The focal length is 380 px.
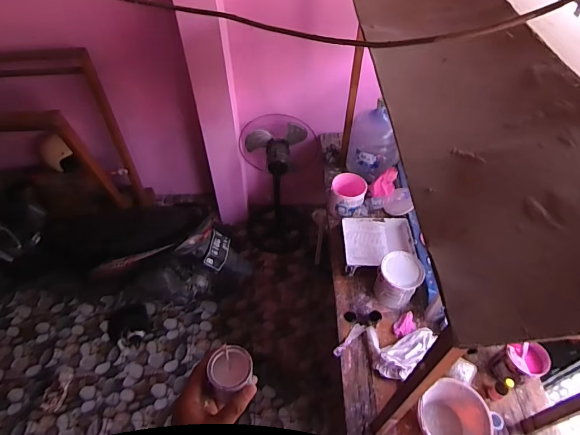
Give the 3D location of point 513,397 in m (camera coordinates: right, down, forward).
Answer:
(0.867, 0.699, 1.489)

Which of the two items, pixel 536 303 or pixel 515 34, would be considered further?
pixel 515 34

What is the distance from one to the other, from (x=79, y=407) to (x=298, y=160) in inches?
78.15

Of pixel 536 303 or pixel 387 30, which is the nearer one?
pixel 536 303

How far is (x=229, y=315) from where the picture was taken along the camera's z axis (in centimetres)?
249.5

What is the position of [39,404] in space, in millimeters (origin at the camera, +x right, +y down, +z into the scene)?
(-1458, 1091, 2234)

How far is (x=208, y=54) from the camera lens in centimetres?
201.0

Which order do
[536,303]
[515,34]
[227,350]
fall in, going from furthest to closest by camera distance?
[515,34], [536,303], [227,350]

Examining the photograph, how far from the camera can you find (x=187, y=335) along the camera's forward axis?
2522 millimetres

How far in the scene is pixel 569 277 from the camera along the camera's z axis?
1.930ft

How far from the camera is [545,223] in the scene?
65.1cm

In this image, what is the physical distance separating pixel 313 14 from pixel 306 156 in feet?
2.646

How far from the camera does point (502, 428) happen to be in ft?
4.600

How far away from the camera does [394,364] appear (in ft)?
5.083

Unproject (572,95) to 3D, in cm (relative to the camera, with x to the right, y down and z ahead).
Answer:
(58.8, -25.4, 79.8)

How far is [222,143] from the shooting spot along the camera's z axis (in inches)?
96.66

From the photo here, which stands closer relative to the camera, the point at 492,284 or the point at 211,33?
the point at 492,284

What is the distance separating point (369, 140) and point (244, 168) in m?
0.958

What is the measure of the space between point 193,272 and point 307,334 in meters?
0.884

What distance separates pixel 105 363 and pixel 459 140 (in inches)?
95.31

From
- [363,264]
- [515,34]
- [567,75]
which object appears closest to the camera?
[567,75]

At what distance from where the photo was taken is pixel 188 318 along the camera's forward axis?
2.564m

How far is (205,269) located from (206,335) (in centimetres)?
47.6
